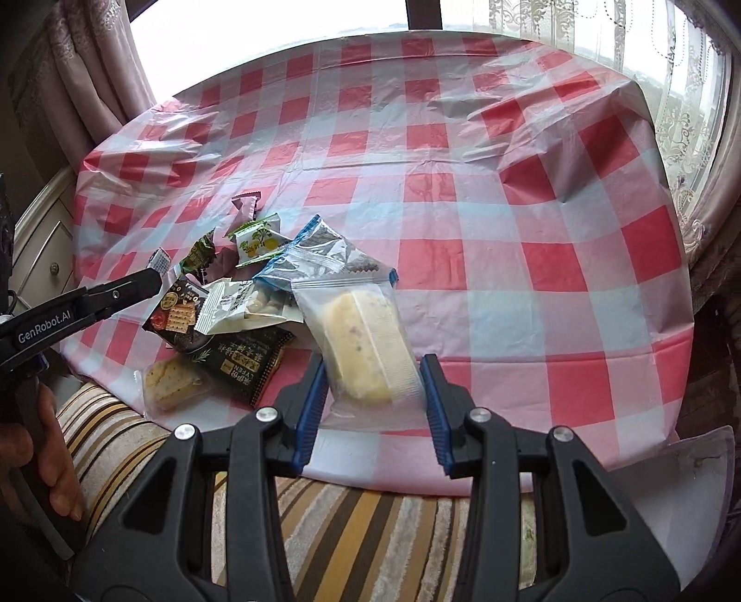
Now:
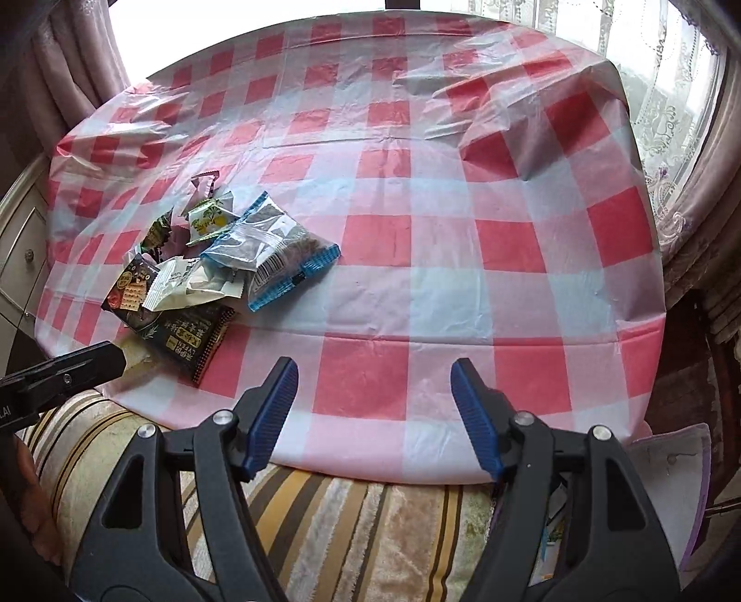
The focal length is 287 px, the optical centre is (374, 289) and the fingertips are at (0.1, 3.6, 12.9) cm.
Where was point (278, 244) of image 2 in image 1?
[340, 269]
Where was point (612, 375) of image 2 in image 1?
[649, 384]
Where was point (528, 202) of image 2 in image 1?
[567, 223]
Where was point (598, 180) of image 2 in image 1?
[631, 201]
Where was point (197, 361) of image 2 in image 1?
[255, 386]
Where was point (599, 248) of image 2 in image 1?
[634, 266]
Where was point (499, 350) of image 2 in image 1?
[551, 366]
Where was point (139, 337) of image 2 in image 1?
[188, 359]
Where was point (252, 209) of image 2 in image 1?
[304, 232]
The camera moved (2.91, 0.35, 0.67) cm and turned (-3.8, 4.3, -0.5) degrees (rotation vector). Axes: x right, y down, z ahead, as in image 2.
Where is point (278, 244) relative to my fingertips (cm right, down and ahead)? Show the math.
Match in image 1: (340, 269)
Lens distortion: too large to triangulate
Estimated depth ≈ 19.4 cm
Right of the camera ≈ -6.8 cm
Down from the camera ≈ -3.2 cm
From the fingertips = (right, down, depth) − fingertips = (-6.8, -3.2, 19.4) − (0.1, 3.6, 12.9) = (-6.9, -6.8, 6.5) cm
Would closing now pinch that exact spot? no
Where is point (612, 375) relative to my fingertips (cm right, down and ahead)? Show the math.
Match in image 1: (649, 384)
Lens distortion: too large to triangulate
Estimated depth ≈ 15.3 cm
Right of the camera ≈ 18.1 cm
Down from the camera ≈ 6.6 cm
From the fingertips = (right, down, depth) − fingertips = (18.1, 6.6, 15.3) − (0.1, 3.6, 12.9) = (18.0, 3.0, 2.4) cm
Would closing now pinch that exact spot? no
